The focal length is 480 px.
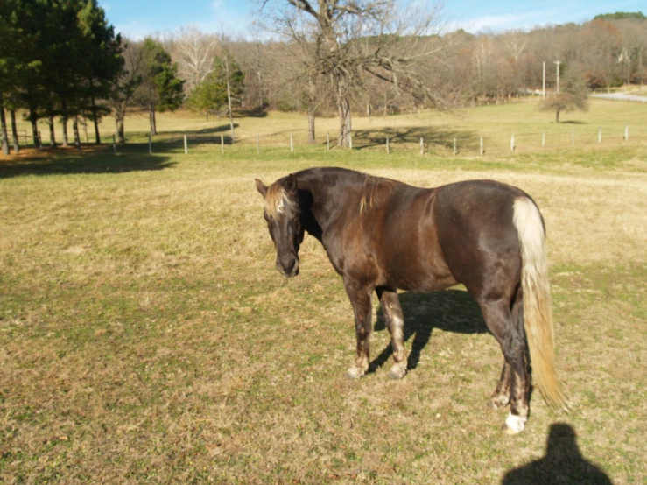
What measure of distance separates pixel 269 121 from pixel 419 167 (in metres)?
44.4

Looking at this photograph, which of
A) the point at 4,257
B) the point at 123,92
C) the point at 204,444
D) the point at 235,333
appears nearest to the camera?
the point at 204,444

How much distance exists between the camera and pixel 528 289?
3.69m

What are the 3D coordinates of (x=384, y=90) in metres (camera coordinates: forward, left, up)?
(29.78, -3.80, 9.42)

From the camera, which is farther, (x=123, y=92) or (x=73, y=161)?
(x=123, y=92)

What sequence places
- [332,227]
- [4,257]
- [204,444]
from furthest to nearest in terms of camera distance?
[4,257] → [332,227] → [204,444]

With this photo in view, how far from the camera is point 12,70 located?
68.5ft

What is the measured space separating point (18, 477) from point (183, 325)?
9.72 ft

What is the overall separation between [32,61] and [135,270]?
2108 centimetres

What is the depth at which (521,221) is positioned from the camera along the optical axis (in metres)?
3.64

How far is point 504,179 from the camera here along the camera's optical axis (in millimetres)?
16172

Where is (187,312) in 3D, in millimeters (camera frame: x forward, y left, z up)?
(6879, 1943, -997)

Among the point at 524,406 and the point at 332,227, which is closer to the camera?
the point at 524,406

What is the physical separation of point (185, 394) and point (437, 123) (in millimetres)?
50432

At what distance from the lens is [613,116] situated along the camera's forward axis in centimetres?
5538

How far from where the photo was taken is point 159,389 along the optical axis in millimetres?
4762

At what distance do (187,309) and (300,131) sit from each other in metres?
41.2

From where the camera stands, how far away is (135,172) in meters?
20.2

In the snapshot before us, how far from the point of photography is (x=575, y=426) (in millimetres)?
3986

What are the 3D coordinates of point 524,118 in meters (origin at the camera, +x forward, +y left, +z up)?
(59.44, -24.92, 15.33)

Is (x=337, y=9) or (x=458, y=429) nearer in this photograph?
(x=458, y=429)

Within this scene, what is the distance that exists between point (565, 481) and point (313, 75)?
27.7 m

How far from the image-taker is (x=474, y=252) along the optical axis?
3861mm
